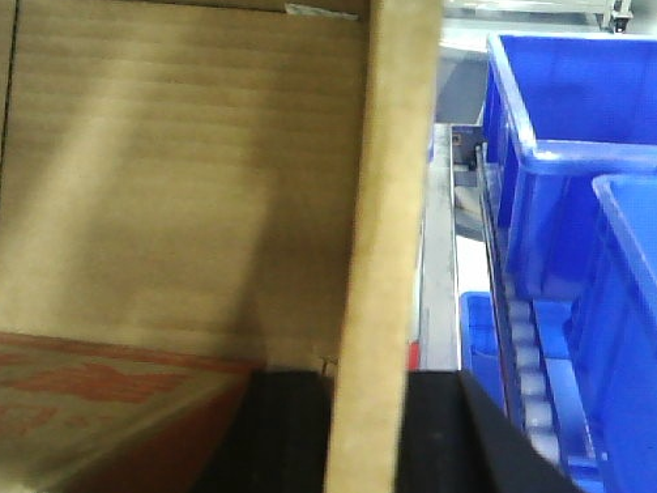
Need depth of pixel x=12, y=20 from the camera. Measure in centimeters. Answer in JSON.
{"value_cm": 27.7}

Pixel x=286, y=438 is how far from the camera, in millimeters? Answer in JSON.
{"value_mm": 93}

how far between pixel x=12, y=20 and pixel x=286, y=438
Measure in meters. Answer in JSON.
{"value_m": 0.253}

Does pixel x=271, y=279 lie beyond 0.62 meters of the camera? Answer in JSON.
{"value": false}

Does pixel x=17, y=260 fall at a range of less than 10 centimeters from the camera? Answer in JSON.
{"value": false}

